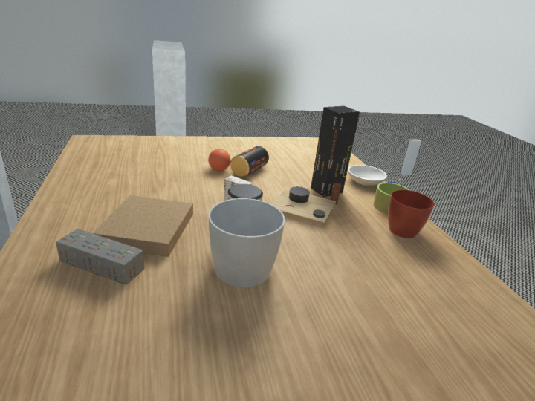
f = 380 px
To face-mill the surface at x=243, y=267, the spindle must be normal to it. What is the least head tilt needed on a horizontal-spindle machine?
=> 8°.
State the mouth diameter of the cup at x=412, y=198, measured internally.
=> 94 millimeters.
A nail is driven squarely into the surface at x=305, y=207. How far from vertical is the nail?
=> 0°.
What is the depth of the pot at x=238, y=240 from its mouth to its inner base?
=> 113 millimeters.
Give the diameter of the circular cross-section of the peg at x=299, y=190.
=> 53 millimeters.
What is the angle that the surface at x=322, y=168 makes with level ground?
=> 90°.
